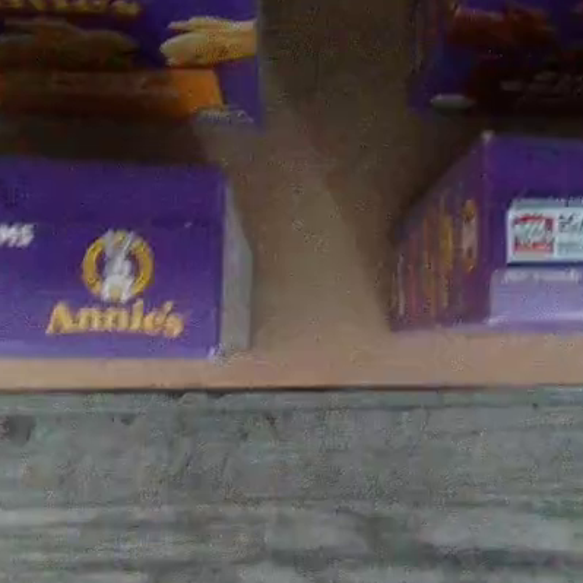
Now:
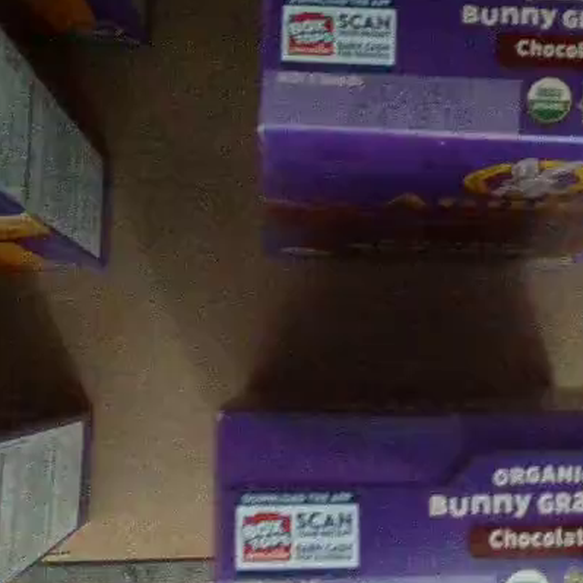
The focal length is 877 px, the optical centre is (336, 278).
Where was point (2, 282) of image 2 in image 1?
[169, 134]
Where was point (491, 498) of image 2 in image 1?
out of view
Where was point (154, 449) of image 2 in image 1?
[307, 287]
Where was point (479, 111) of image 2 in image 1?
out of view
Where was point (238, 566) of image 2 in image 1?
[509, 258]
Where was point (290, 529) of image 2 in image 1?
[552, 228]
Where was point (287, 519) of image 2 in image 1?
[550, 220]
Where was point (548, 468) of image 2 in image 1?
out of view
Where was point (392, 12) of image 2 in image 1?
out of view
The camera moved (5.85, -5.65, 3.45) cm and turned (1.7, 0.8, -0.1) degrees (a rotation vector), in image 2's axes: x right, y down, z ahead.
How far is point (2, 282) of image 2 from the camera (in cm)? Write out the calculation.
In image 1: (169, 134)
Lens distortion: small
With the camera's turn undone = (169, 134) rotated by (-1.7, -0.8, 0.1) degrees = (157, 160)
Shift in x = 157 - 2 = 155 px
Pixels from centre = 157 - 336 = -179 px
Depth = (focal length * move right - pixels from centre * move ahead) / shift = (877 * 5.85 - (-179) * 3.45) / 155 = (5130.45 - (-617.55)) / 155 = 5748 / 155 = 37.1 cm
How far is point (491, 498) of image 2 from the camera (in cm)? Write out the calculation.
In image 1: out of view, so can't triangulate
Depth by eye ~ 18.1 cm
